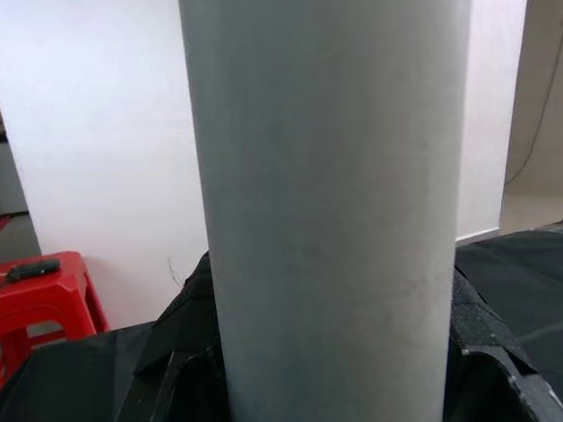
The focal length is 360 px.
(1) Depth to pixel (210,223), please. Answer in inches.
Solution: 2.3 inches.
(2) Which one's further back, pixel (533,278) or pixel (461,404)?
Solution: Pixel (533,278).
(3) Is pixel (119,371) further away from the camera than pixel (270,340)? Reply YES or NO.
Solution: YES.
